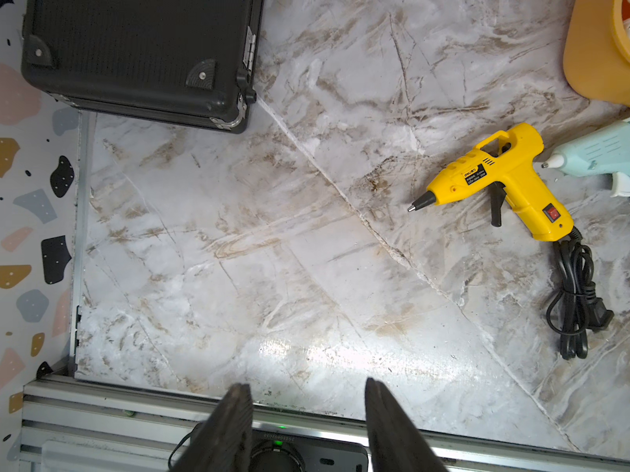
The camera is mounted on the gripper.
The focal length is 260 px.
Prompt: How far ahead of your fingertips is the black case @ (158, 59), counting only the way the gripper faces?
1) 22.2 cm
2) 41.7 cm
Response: 1

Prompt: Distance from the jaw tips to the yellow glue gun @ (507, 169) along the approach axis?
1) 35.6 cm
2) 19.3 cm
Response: 2

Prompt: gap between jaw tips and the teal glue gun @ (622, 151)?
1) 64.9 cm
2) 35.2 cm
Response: 2

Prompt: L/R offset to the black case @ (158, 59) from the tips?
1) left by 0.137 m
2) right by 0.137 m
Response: 1

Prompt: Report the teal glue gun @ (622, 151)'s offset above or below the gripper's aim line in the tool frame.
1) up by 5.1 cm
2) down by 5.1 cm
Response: 1

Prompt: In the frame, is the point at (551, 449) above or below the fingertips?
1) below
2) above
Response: 1

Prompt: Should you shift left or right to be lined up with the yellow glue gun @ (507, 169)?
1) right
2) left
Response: 1

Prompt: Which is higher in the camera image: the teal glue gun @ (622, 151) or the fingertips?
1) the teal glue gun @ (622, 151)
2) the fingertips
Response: 1

